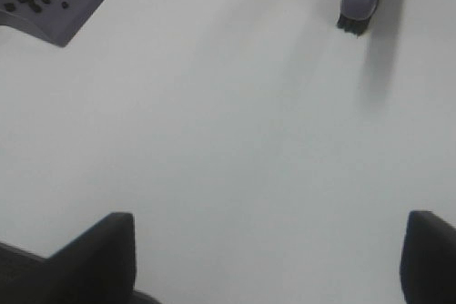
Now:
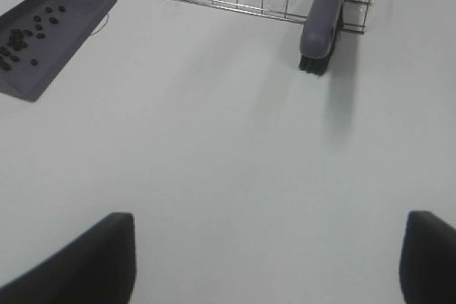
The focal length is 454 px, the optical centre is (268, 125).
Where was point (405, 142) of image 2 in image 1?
[444, 114]
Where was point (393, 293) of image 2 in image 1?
hidden
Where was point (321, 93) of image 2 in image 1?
[358, 55]
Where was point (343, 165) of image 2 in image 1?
[375, 135]
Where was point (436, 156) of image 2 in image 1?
out of view
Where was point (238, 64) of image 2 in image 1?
[273, 18]
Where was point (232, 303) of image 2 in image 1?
[249, 268]
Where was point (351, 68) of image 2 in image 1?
[394, 30]
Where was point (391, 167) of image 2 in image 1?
[427, 141]
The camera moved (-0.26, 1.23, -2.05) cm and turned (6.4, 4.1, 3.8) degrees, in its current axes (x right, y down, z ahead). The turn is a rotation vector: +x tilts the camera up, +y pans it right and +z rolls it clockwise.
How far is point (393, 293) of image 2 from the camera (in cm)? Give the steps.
Same point in image 1: hidden, so can't triangulate
Estimated depth ≈ 37.7 cm
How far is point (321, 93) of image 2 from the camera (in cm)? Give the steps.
Same point in image 1: (358, 55)
Lens distortion: small
Corrected for the turn = (358, 55) rotated by (-6.4, -4.1, -3.8) degrees = (321, 102)
Shift in y = 102 - 93 = 9 px, too small to triangulate
Estimated depth ≈ 54.3 cm
